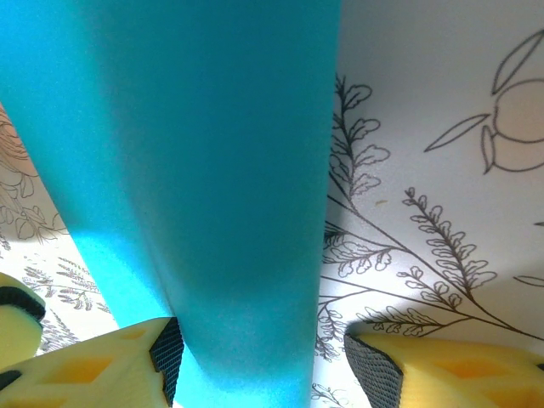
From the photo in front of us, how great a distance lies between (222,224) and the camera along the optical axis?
0.230 ft

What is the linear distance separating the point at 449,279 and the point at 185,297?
2.55 inches

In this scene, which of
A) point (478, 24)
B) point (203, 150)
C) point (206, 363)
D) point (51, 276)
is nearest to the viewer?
point (478, 24)

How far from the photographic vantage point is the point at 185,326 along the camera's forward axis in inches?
3.95

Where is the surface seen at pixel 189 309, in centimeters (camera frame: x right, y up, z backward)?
(-2.4, -3.0, -9.3)

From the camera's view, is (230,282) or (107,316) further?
(107,316)

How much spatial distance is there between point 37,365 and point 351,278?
0.220 ft

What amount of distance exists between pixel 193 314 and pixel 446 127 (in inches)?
3.07

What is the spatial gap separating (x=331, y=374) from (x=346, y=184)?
0.070 metres

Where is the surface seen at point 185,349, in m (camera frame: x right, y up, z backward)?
(-0.030, -0.049, -0.111)

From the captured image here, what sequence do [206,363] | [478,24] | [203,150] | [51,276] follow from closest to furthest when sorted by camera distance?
[478,24] → [203,150] → [206,363] → [51,276]

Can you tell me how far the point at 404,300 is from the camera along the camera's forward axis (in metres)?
0.072

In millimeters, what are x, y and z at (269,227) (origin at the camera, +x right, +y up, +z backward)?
(-1, -5, -67)

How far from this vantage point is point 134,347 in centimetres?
7.2

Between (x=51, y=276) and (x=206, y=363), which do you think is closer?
(x=206, y=363)

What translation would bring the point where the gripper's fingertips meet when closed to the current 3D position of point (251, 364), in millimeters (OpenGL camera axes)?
(-8, -12, -4)

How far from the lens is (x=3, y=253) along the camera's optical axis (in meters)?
0.146

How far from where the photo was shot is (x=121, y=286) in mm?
116

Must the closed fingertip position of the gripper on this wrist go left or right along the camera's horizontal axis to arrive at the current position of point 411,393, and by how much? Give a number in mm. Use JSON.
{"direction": "right", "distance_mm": 28}

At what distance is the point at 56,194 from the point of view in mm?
99

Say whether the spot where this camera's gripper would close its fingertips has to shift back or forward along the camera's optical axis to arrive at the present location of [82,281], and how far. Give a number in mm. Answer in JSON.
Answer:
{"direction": "forward", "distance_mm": 38}

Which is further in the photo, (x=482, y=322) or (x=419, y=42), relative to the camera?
(x=482, y=322)

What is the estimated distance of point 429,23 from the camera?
4.2 centimetres

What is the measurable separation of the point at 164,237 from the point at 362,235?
0.155ft

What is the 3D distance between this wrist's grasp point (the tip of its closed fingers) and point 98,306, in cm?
9.0

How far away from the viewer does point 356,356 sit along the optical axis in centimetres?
8.4

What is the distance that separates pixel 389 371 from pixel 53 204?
0.107 metres
